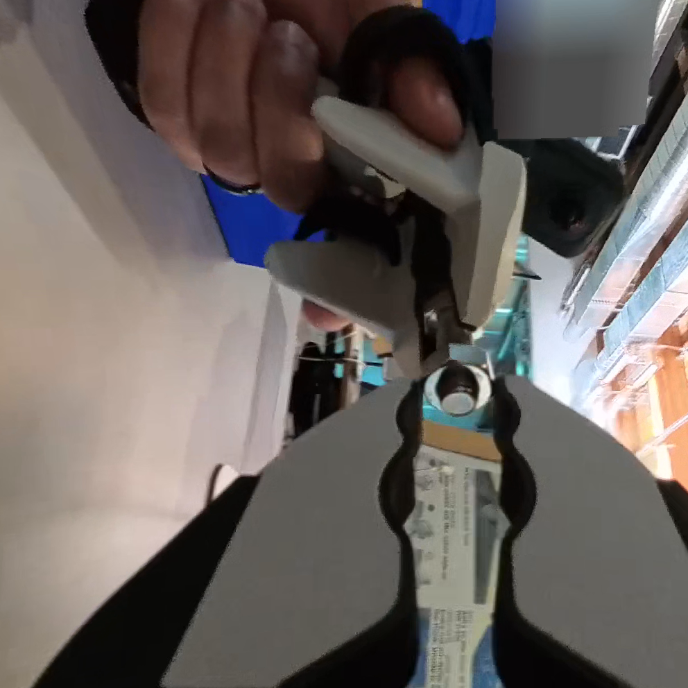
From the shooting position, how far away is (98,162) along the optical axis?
0.305m

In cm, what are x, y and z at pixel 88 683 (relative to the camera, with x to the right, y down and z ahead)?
(-2.8, 3.9, 6.5)

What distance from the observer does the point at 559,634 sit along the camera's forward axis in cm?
6.0

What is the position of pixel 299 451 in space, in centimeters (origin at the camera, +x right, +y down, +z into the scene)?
(-0.7, 2.0, 10.2)

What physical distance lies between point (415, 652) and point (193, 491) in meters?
0.392

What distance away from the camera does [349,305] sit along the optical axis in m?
0.179

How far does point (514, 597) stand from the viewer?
0.066 m

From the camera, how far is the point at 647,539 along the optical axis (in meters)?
0.071

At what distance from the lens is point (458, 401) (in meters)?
0.129

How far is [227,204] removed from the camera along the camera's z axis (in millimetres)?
455

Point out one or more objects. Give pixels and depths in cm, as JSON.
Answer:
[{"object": "nut", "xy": [458, 385], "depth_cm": 13.1}]

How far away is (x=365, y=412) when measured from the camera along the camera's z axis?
110 millimetres
